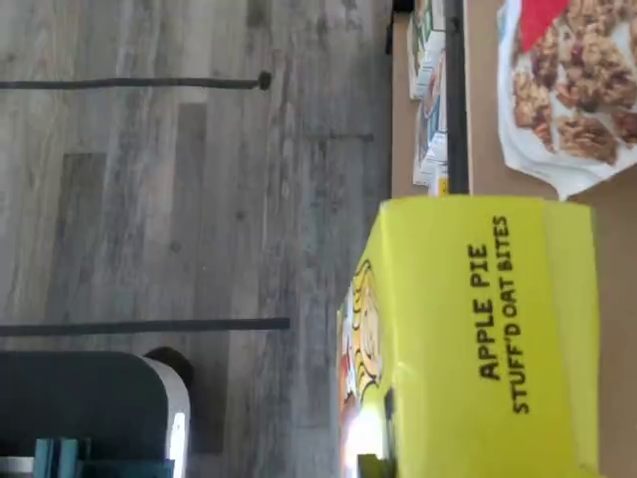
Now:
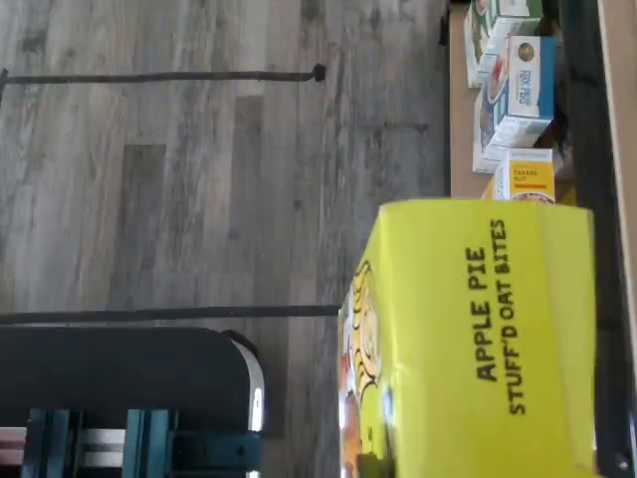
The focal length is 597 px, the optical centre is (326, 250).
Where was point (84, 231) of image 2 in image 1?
[20, 242]
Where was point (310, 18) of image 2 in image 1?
[255, 25]
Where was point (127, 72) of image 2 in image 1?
[69, 77]
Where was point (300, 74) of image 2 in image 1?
[244, 81]
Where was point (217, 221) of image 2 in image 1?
[158, 232]
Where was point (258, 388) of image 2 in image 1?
[179, 412]
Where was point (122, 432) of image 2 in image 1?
[31, 461]
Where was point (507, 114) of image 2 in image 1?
[437, 130]
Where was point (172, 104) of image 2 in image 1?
[114, 111]
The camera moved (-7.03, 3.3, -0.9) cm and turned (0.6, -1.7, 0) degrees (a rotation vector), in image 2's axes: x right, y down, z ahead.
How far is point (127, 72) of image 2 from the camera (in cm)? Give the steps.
Same point in image 1: (69, 77)
Lens distortion: small
Without the rotation = (69, 77) rotated by (-0.6, 1.7, 0) degrees = (90, 86)
Shift in x = 90 - 127 = -37 px
Pixels from centre = 90 - 326 = -236 px
Depth = (focal length * move right - pixels from centre * move ahead) / shift = (597 * (-7.03) - (-236) * (-0.9)) / (-37) = (-4196.91 - 212.4) / (-37) = -4409.31 / (-37) = 119.2 cm
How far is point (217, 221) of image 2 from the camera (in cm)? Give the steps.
Same point in image 1: (158, 232)
Lens distortion: small
Without the rotation = (158, 232) rotated by (-0.6, 1.7, 0) degrees = (177, 238)
Shift in x = 177 - 217 = -40 px
Pixels from centre = 177 - 326 = -149 px
Depth = (focal length * move right - pixels from centre * move ahead) / shift = (597 * (-7.03) - (-149) * (-0.9)) / (-40) = (-4196.91 - 134.1) / (-40) = -4331.01 / (-40) = 108.3 cm
